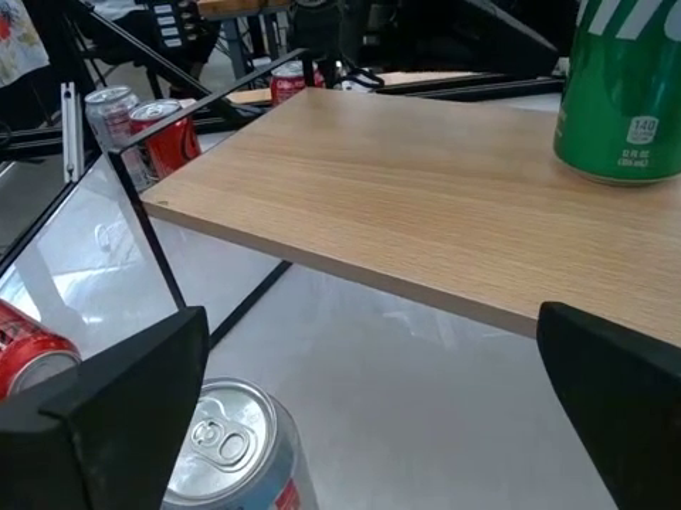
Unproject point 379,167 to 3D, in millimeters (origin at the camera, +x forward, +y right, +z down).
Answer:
(278, 23, -52)

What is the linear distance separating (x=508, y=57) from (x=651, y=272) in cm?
12.6

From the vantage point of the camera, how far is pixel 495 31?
0.236 metres

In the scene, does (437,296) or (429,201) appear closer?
(437,296)

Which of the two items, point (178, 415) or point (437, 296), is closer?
point (178, 415)

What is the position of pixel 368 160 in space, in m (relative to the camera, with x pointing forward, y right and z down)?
(0.287, 0.017, -0.058)

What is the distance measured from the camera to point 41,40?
634mm

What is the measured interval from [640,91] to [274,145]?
212mm

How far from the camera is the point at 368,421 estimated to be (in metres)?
0.311

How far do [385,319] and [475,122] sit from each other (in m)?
0.167

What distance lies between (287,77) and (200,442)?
44.7 cm

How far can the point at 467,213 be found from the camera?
233 millimetres

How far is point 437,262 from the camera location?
206 millimetres

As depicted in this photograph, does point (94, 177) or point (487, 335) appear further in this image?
point (94, 177)

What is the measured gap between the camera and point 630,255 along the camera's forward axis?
0.646ft

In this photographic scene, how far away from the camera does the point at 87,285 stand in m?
0.460

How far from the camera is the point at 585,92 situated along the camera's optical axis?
0.223 meters
